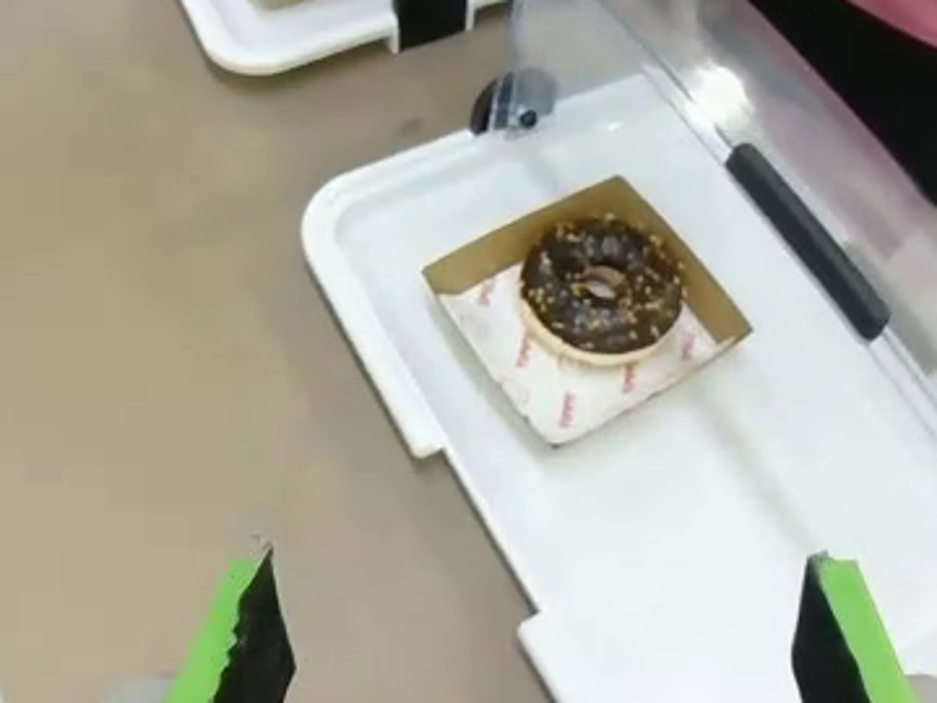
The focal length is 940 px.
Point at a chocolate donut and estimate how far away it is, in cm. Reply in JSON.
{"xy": [599, 279], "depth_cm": 52.9}
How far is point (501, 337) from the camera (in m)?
0.525
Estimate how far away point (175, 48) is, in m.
0.626
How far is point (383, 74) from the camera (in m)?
0.630
